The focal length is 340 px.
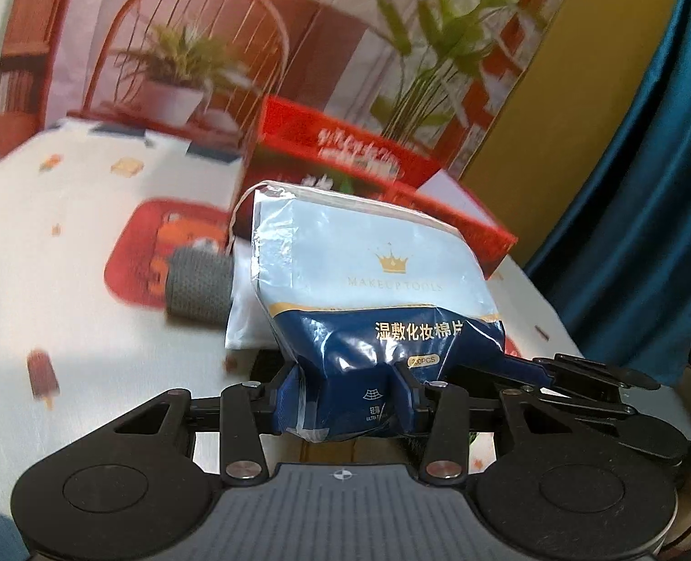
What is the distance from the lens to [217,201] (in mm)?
375

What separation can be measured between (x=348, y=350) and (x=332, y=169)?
175 millimetres

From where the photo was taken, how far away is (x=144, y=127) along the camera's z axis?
56.9 centimetres

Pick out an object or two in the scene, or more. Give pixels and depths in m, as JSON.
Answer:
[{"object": "pack", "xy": [377, 300], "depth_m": 0.153}, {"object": "table", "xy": [77, 278], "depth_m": 0.200}]

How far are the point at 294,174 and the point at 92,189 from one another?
237mm

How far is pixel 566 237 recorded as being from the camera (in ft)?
2.373

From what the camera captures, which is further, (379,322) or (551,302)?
(551,302)

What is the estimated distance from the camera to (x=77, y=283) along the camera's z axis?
0.648 feet

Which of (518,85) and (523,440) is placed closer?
(523,440)

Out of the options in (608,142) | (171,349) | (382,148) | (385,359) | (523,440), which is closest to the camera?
(523,440)

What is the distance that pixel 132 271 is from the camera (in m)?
0.235

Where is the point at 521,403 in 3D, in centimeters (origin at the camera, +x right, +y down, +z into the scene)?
(5.0, 3.5, 8.3)

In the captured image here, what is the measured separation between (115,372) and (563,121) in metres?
0.944

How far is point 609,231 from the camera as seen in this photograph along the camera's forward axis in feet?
1.727

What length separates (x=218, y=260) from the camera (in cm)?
23.4

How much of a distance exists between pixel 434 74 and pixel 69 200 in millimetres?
705

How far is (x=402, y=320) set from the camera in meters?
0.150

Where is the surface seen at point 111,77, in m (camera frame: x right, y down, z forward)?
(-0.476, -0.417, 0.475)
